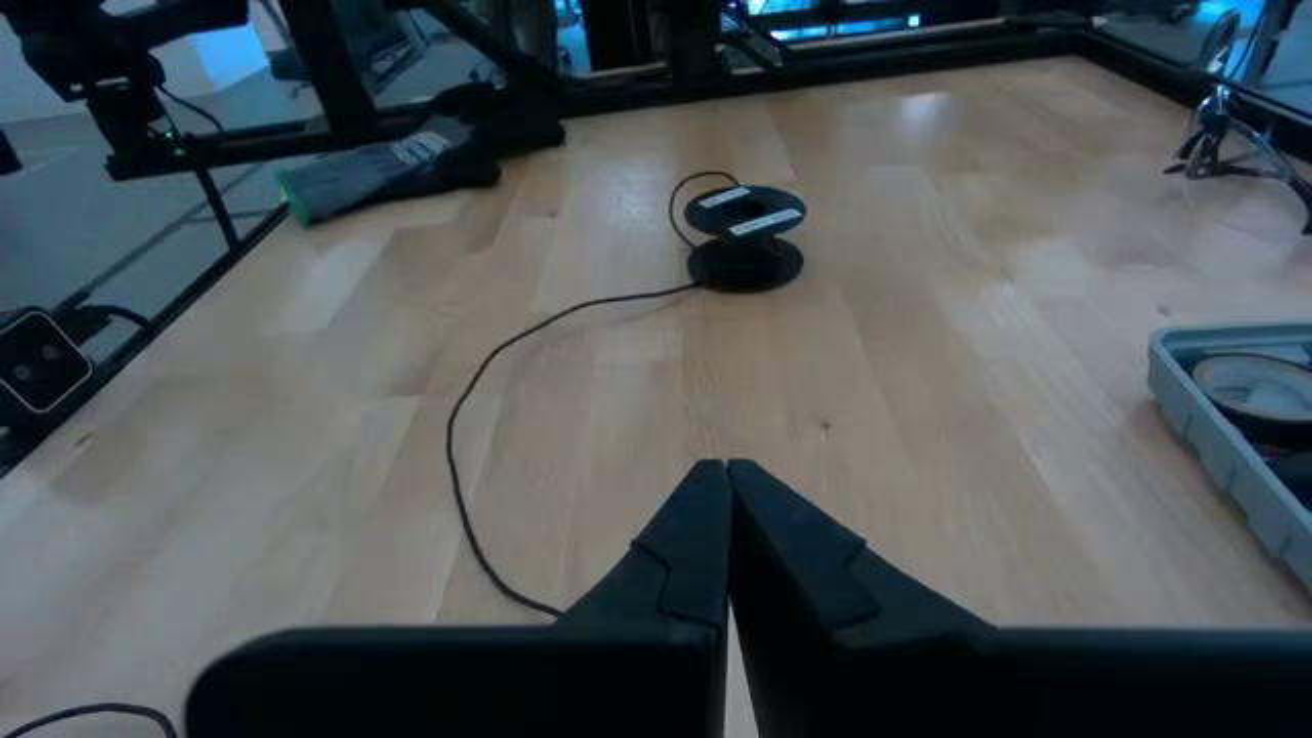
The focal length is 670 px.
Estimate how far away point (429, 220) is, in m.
0.503
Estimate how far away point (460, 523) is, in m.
0.261
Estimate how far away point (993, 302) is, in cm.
33.3
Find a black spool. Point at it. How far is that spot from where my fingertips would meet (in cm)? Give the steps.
Where the fingertips would meet: at (728, 485), depth: about 10.9 cm
Black spool: at (745, 263), depth: about 37.0 cm
Ahead = object depth - fingertip depth = 37.0 - 10.9 = 26.1 cm
Right of the fingertips: about 3.5 cm
Down from the fingertips: about -7.8 cm
Straight-line distance = sqrt(ahead^2 + right^2 + down^2) = sqrt(26.1^2 + 3.5^2 + (-7.8)^2) = 27.5 cm
